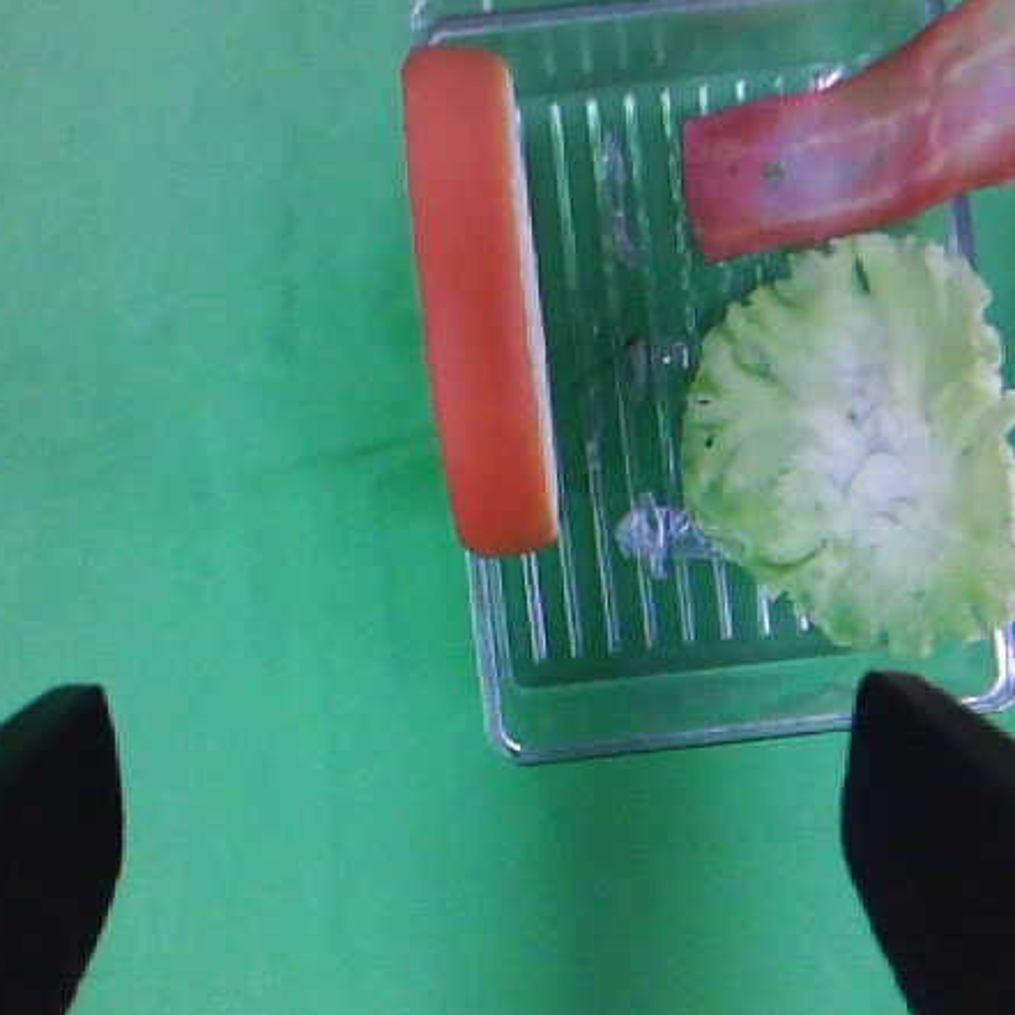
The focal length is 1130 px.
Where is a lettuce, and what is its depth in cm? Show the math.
Pixel: (848, 459)
Opposite edges: (839, 239), (871, 645)
Apparent span = √((871 − 839)² + (645 − 239)²) = 407 px
Real span ≈ 11.5 cm
Depth = focal length × real span ÷ apparent span = 1130 × 11.5 ÷ 407 = 31.9 cm
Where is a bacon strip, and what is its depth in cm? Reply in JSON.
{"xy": [972, 107], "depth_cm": 27.1}
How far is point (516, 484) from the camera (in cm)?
20.5
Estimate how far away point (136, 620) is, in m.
0.326
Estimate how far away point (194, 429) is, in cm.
32.6
